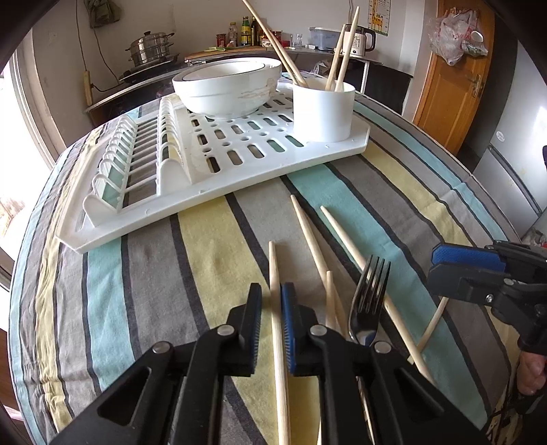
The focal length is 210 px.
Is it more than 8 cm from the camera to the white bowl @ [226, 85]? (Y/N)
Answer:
Y.
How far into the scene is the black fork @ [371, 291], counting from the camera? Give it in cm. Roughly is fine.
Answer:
12
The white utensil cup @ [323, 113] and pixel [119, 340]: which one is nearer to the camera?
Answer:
pixel [119, 340]
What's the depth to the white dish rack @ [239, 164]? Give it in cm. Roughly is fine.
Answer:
19
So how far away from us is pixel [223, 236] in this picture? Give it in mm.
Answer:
153
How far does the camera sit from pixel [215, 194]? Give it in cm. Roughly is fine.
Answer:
16
